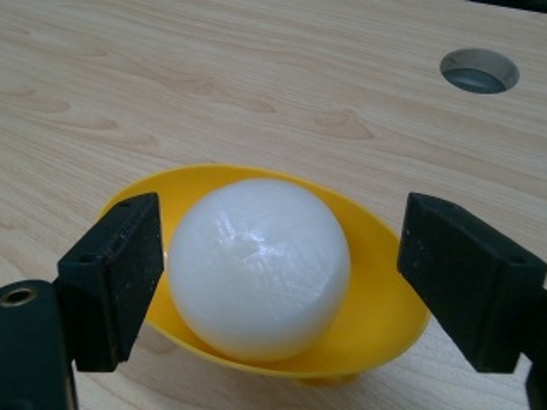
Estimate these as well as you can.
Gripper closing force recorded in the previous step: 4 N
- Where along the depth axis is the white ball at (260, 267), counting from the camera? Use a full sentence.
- Measured from the camera, the white ball at (260, 267) is 12.1 cm away.
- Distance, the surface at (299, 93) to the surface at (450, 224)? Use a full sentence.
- The distance separating the surface at (299, 93) and the surface at (450, 224) is roughly 19.8 cm.
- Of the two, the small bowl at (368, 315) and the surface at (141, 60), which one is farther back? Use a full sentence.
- As for the small bowl at (368, 315) and the surface at (141, 60), the farther away is the surface at (141, 60).
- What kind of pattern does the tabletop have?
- It has a light wood-grain pattern.
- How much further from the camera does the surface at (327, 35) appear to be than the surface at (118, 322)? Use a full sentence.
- Along the optical axis, the surface at (327, 35) lies beyond the surface at (118, 322) by 22.9 cm.
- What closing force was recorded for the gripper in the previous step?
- 4 N
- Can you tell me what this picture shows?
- A black two-fingered gripper is positioned around a yellow bowl holding a white ball on a wood-patterned table.
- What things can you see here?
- White ball, yellow bowl, table, black gripper fingers
